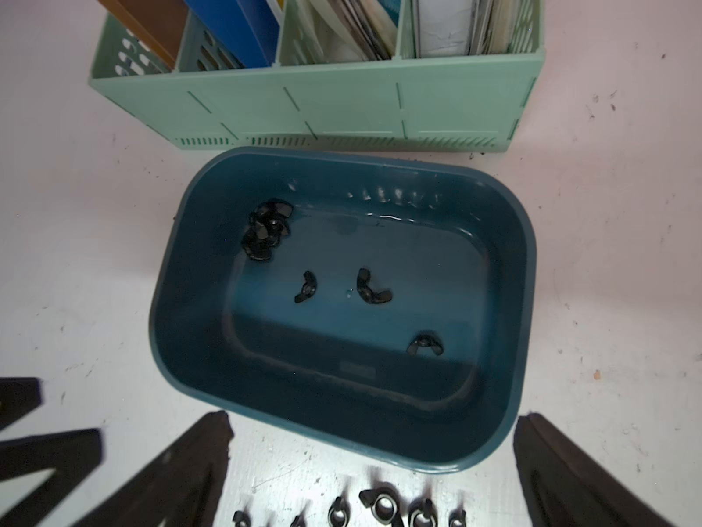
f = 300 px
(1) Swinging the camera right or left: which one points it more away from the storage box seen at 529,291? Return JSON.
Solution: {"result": "left"}
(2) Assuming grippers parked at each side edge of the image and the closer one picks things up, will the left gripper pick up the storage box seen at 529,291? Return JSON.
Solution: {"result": "no"}
